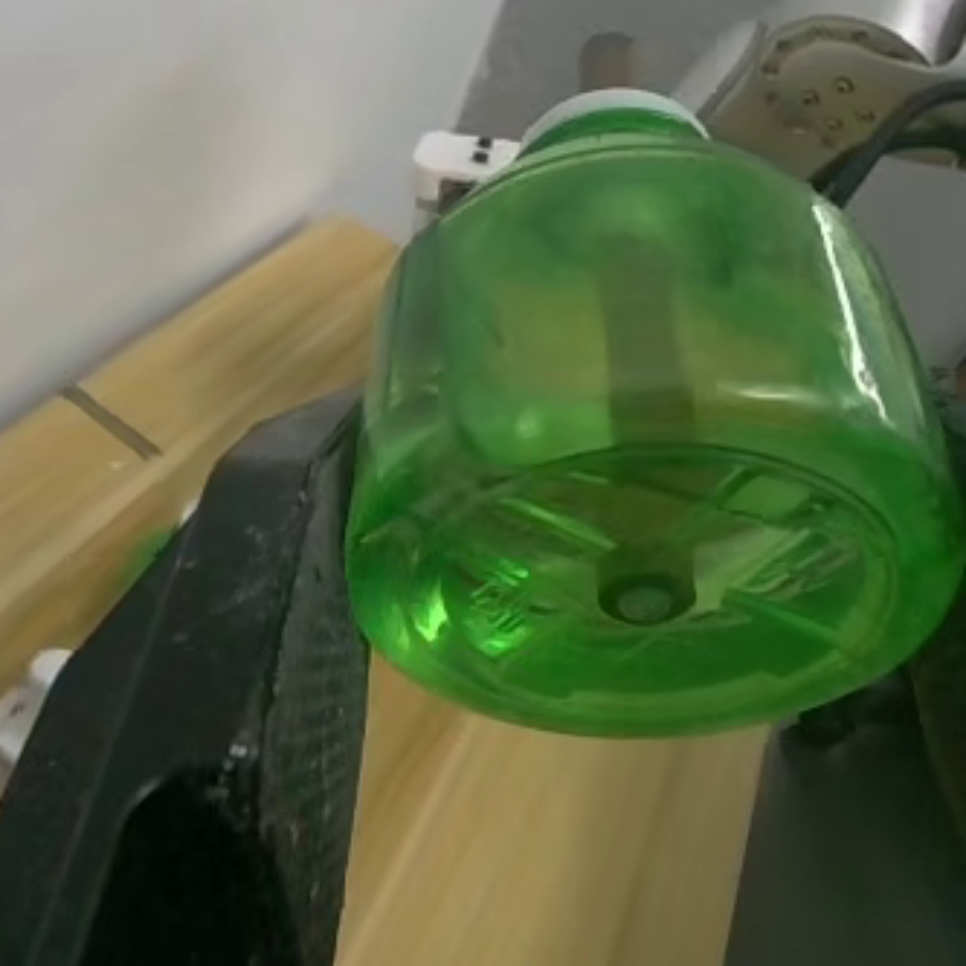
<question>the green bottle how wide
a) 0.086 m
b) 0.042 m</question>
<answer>b</answer>
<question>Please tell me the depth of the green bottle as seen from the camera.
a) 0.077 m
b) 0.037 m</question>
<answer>a</answer>
